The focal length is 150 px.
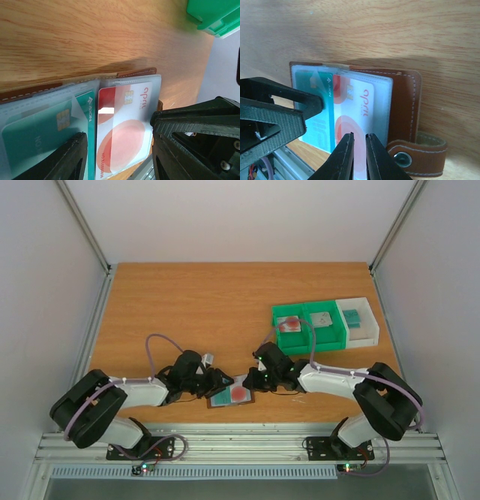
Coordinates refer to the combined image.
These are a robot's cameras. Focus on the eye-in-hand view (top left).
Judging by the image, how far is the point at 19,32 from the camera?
63 millimetres

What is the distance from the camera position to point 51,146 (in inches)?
3.01

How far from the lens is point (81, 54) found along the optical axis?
0.301ft

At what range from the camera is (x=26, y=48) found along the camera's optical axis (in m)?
0.067

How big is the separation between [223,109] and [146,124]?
0.076 meters

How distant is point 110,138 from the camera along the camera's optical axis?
0.386ft

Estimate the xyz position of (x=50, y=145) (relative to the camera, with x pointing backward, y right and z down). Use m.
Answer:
(-0.076, -0.036, 0.029)

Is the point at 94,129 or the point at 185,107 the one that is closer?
the point at 94,129

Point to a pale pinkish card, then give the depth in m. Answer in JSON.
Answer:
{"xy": [125, 123], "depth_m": 0.124}

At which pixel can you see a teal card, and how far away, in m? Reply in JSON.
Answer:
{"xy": [34, 131], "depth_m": 0.067}

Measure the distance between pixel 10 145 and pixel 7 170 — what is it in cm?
1.2

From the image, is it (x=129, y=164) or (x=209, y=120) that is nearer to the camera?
(x=209, y=120)

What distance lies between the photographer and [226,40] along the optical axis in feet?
1.793

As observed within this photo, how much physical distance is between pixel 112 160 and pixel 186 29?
9.36 inches

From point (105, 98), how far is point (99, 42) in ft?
0.129

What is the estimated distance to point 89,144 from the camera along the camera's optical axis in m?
0.104

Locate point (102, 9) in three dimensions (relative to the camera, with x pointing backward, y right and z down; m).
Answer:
(-0.096, -0.011, -0.052)

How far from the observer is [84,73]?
0.320 feet

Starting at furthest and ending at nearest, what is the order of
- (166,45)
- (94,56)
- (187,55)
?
(187,55) → (166,45) → (94,56)
